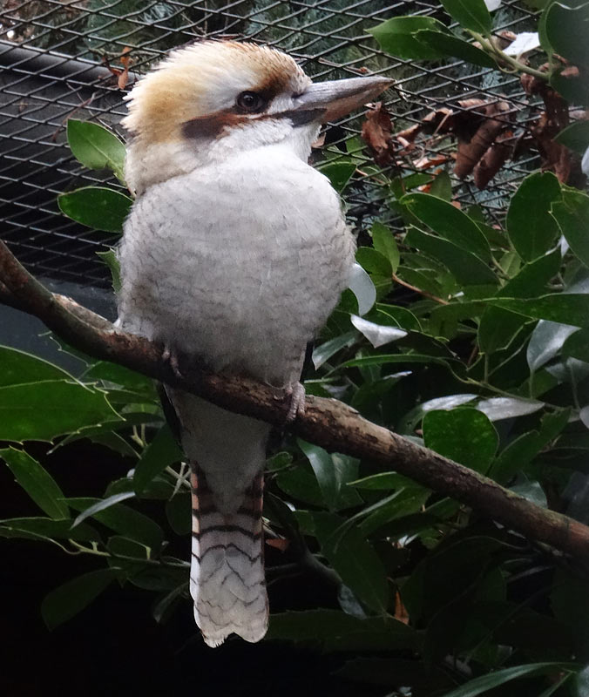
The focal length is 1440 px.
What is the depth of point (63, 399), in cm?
58.9
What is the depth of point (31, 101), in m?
1.014
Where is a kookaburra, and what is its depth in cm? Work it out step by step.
Location: (232, 276)
Opposite edges: (219, 642), (236, 45)
Size in pixels = √((236 − 219)² + (642 − 45)²) = 597 px
Real size ≈ 35.0 cm
Distance = focal length × real size / size in pixels = 1440 × 35.0 / 597 = 84.4 cm
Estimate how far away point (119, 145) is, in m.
0.878
